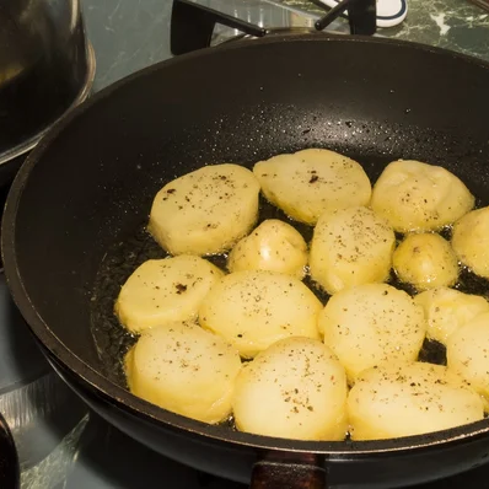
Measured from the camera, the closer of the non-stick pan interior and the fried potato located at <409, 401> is the fried potato.
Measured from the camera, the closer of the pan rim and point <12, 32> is the pan rim.
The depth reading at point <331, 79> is 68.0 centimeters.
